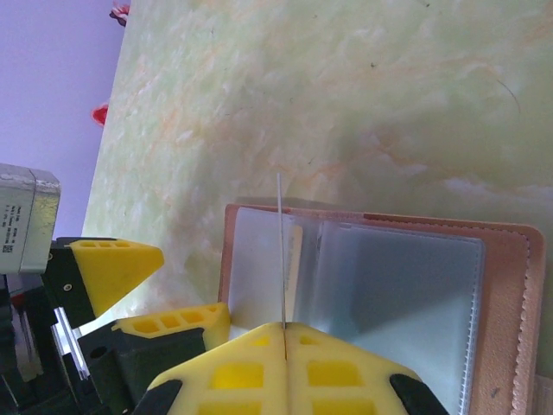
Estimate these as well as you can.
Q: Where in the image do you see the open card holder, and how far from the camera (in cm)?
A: (389, 295), 13 cm
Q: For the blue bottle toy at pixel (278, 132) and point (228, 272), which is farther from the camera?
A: This photo doesn't show any blue bottle toy.
